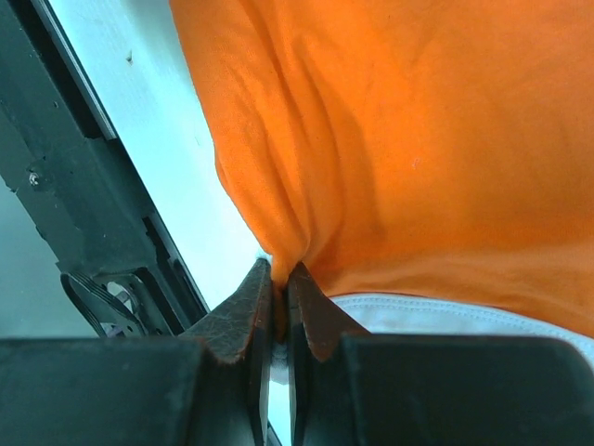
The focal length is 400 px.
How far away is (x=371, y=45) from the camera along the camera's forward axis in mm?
134

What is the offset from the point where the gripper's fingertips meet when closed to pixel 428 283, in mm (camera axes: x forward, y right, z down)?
(12, 59, 6)

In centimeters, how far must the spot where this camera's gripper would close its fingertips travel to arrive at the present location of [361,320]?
5.3

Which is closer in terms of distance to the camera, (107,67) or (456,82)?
(456,82)

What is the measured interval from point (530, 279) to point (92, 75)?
0.222 meters

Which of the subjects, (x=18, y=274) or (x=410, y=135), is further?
(x=18, y=274)

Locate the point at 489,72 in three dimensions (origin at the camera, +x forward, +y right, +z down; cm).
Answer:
(12.1, 5.8, -4.5)

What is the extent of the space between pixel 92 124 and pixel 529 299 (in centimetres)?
24.5

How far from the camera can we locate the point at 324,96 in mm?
145

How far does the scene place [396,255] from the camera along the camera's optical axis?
0.161 metres

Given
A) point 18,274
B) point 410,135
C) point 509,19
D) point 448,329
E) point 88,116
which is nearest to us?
point 509,19

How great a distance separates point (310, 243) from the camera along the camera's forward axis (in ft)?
0.480

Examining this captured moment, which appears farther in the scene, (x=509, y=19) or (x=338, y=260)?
(x=338, y=260)

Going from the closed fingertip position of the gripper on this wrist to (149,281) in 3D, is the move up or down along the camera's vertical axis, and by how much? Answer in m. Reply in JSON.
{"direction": "down", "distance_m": 0.023}

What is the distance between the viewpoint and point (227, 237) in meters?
0.215

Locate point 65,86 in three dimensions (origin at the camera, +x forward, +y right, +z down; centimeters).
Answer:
(23.2, -13.7, -8.0)

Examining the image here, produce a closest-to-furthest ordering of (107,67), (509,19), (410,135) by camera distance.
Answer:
1. (509,19)
2. (410,135)
3. (107,67)

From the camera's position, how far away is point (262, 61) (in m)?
0.139

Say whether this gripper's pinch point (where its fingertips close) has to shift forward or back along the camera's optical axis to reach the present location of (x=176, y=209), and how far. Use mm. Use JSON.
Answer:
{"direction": "forward", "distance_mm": 76}

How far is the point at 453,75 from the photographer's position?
12.5 centimetres

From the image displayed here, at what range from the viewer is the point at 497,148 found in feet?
0.427

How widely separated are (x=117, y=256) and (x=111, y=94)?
126 millimetres

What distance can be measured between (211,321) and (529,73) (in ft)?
0.368

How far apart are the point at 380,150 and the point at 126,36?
130mm

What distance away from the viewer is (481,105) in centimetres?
12.6

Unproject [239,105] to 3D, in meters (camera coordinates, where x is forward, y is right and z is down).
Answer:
(0.134, -0.019, -0.039)

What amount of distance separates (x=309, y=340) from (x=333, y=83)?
0.323 ft
